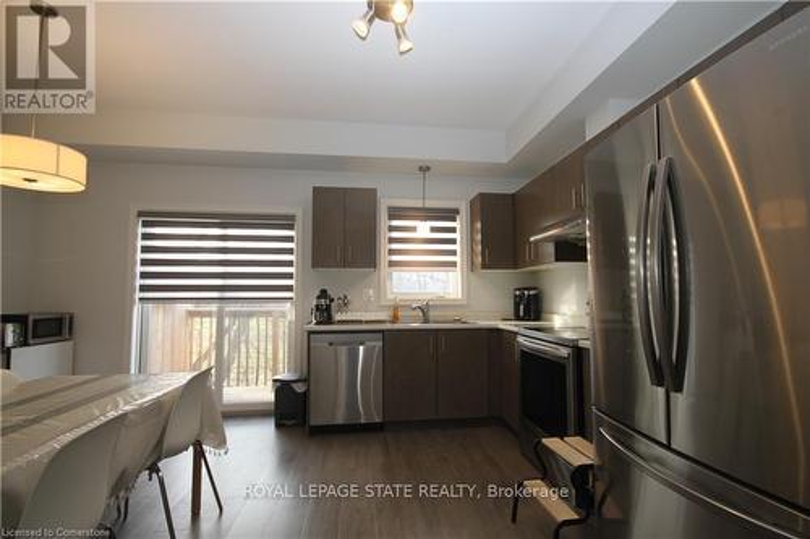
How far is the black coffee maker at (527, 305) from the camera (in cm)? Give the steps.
Endpoints: (527, 286), (527, 321)
Physical span ≈ 35.7 cm
Span in pixels = 321 − 286 = 35 px
Focal length ≈ 390 px
Depth = focal length × physical span / span in pixels = 390 × 35.7 / 35 = 397.8 cm
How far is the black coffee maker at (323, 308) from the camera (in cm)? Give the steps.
Endpoints: (323, 287), (323, 324)
Physical span ≈ 35.6 cm
Span in pixels = 324 − 287 = 37 px
Depth = focal length × physical span / span in pixels = 390 × 35.6 / 37 = 375.2 cm
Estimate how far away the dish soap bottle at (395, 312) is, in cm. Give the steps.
Endpoints: (395, 298), (395, 323)
Physical span ≈ 26.1 cm
Span in pixels = 323 − 298 = 25 px
Depth = focal length × physical span / span in pixels = 390 × 26.1 / 25 = 407.2 cm
